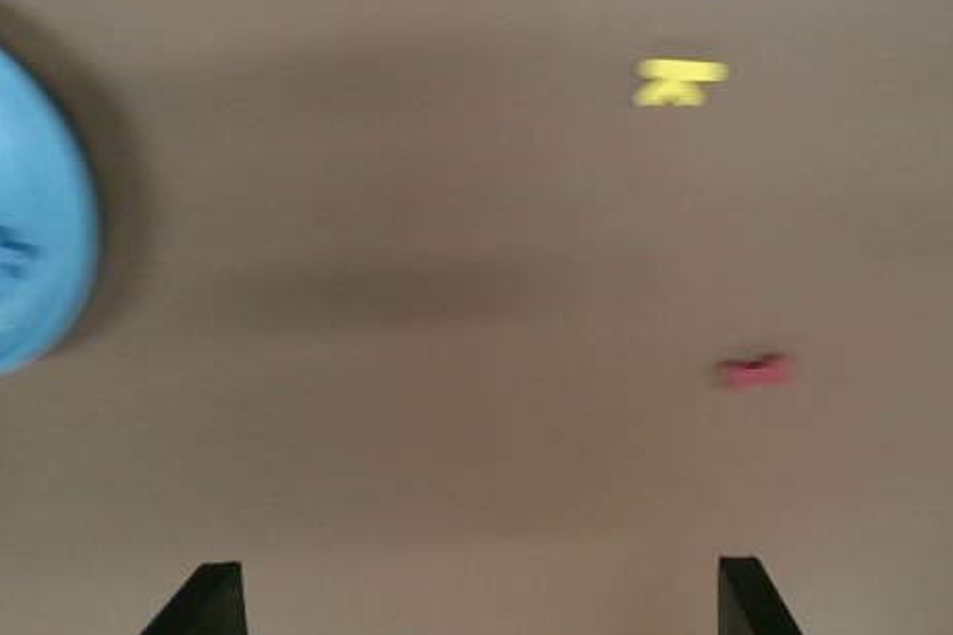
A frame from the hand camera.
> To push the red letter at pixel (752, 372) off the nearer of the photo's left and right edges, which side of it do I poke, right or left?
Left.
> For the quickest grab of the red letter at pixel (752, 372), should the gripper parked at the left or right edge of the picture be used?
Right.
